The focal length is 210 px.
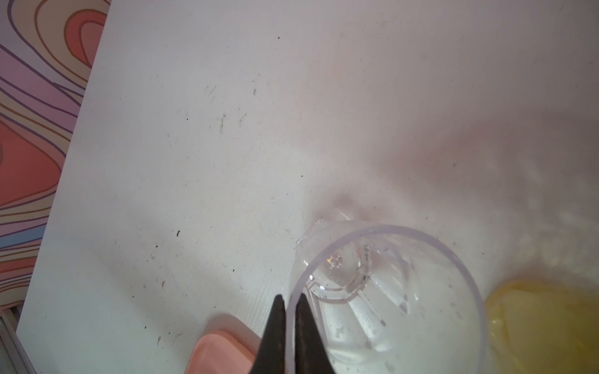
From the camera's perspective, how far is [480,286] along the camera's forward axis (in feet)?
0.482

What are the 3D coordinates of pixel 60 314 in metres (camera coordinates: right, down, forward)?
(-0.383, 0.201, 0.351)

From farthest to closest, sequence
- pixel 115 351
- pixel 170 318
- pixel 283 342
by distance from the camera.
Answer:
pixel 115 351
pixel 170 318
pixel 283 342

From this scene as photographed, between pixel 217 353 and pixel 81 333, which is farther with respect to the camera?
pixel 81 333

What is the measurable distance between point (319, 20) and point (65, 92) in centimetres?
48.1

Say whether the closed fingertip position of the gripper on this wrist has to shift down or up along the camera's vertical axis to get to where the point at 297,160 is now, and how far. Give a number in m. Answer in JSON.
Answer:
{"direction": "up", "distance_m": 0.075}

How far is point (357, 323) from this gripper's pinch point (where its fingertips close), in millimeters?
113

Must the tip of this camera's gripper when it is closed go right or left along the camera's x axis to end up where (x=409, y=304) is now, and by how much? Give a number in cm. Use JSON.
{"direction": "right", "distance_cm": 9.2}

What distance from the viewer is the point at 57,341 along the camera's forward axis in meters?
0.350

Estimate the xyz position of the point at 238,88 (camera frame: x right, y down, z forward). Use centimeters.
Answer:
(-5.7, -10.3, 23.7)

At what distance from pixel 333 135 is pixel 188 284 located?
22.7 cm

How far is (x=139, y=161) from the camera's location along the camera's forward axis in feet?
0.972

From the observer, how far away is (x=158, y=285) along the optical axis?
267 mm

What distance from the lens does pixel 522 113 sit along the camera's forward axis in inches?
5.67

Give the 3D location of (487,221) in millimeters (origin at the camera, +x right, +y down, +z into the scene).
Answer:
(140, 23, 148)

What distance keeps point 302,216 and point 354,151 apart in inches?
2.87

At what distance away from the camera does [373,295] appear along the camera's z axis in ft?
0.564

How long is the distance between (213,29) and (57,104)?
0.358 m

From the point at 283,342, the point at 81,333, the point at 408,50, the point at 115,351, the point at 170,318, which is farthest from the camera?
the point at 81,333

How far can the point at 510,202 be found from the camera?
0.144 meters

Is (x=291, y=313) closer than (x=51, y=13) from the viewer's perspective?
Yes

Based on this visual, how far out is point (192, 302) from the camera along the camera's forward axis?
243 mm

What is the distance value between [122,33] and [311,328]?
0.465 m

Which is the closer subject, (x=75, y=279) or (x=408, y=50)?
(x=408, y=50)

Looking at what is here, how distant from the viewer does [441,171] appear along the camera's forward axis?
0.159 metres

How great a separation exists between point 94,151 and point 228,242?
297 mm

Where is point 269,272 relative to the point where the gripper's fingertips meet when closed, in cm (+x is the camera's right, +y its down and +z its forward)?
(-2.1, 2.9, 11.4)
